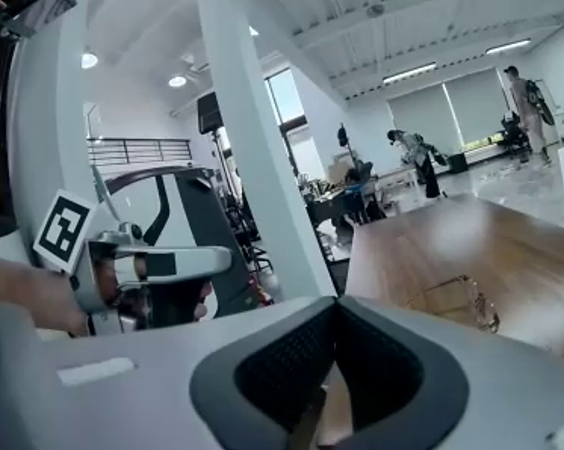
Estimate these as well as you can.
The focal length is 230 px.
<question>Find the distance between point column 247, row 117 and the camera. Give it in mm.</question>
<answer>1166 millimetres.</answer>
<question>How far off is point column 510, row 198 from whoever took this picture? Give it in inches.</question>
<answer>76.6 inches.</answer>
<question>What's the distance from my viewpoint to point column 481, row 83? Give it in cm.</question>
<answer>282.1 centimetres.</answer>
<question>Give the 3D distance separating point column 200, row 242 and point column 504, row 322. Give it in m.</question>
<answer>1.248 metres.</answer>
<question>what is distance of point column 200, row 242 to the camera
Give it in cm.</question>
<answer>123.2 centimetres.</answer>
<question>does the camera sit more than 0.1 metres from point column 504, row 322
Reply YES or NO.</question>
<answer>YES.</answer>
